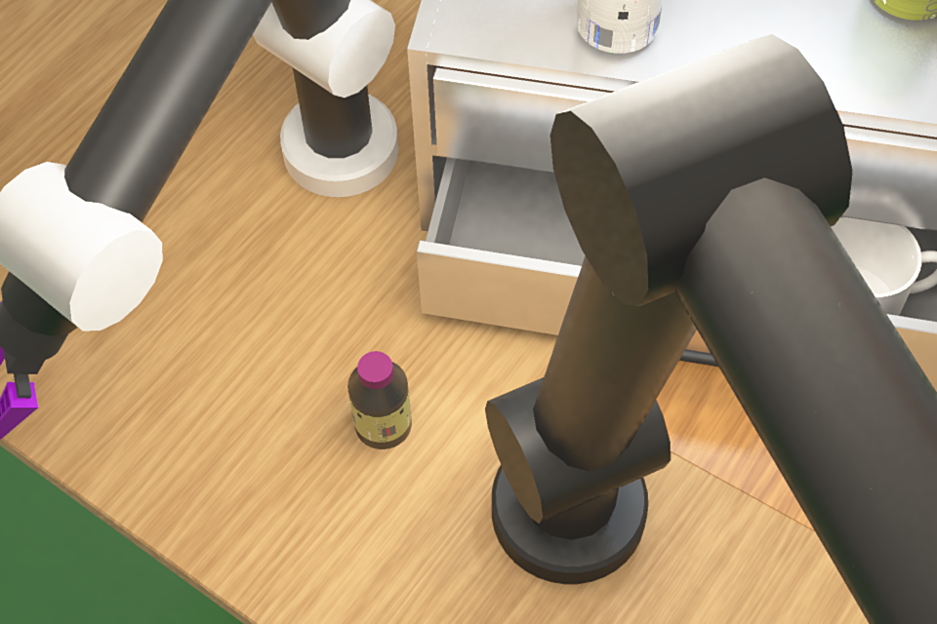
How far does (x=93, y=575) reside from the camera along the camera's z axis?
2230 mm

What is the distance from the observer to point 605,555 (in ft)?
3.99

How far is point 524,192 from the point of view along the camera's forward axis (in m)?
1.43

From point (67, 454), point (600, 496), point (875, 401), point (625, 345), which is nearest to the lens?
point (875, 401)

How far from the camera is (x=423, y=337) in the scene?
1.37 meters

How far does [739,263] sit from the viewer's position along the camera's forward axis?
2.183 feet

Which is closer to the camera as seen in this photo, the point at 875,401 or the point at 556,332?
the point at 875,401

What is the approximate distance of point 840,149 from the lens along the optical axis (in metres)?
0.69

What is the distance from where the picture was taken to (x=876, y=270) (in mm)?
1363

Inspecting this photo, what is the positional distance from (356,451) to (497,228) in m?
0.26

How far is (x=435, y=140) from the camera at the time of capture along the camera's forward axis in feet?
4.30

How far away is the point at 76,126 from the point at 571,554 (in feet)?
2.29

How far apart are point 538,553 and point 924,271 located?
1.548 feet

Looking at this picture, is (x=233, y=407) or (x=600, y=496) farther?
(x=233, y=407)

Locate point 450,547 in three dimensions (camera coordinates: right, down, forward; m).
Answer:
(-0.016, 0.205, 1.259)

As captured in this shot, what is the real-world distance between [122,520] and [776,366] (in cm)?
78.2

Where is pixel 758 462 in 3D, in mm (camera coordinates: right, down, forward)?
(259, 135, 1295)

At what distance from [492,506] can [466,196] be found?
0.34 m

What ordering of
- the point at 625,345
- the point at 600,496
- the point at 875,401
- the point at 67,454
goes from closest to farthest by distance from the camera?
the point at 875,401 → the point at 625,345 → the point at 600,496 → the point at 67,454

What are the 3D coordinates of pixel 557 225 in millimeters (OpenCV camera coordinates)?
(87, -84, 1409)

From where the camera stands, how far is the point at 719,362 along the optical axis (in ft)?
2.26

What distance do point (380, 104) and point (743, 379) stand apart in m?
0.86
